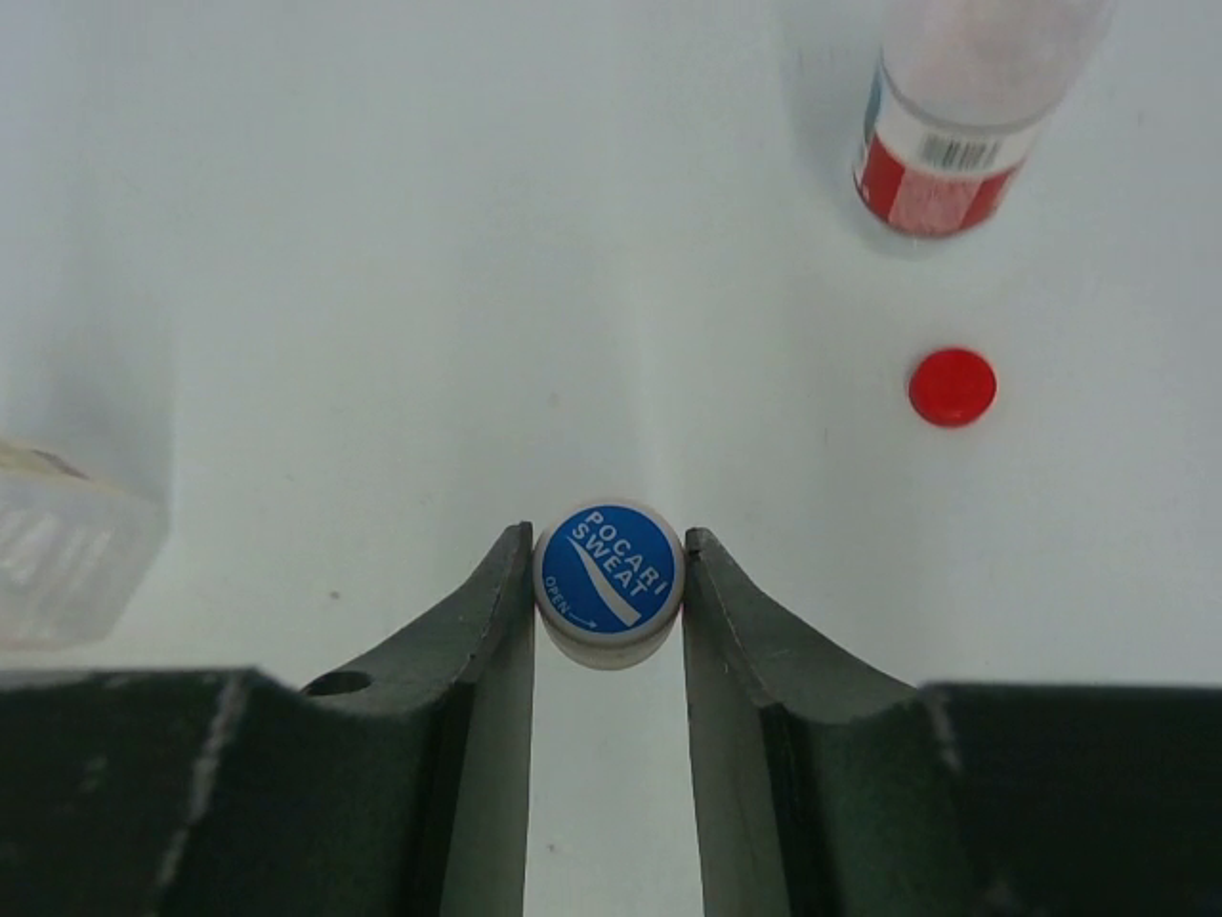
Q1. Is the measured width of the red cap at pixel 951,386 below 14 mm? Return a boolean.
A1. False

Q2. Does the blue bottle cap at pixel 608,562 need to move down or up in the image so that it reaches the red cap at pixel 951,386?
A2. Up.

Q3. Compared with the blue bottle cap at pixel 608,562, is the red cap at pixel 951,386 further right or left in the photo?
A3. Right.

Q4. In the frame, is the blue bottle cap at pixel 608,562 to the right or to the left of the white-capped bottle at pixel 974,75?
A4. Left.

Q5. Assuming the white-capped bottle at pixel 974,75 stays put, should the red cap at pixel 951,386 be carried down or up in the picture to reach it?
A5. Up.

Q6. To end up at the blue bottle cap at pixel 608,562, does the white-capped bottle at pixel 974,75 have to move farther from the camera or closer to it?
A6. Closer.

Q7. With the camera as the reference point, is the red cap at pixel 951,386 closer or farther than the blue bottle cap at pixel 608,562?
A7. Farther.

